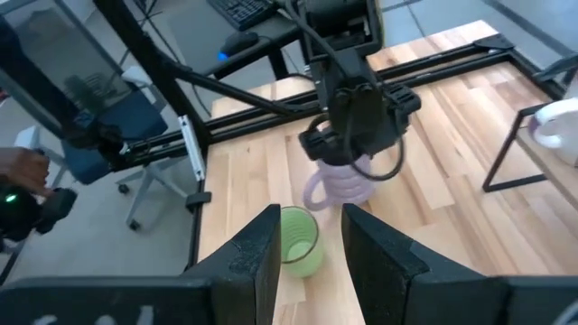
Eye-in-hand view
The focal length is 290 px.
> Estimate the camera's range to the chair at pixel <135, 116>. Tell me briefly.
I'd estimate 61.1 inches.
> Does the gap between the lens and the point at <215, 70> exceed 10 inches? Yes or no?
yes
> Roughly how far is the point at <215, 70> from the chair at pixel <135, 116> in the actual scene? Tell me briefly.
The distance is about 35.9 inches.
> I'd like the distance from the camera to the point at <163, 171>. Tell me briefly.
The camera is 76.4 inches from the point at <163, 171>.
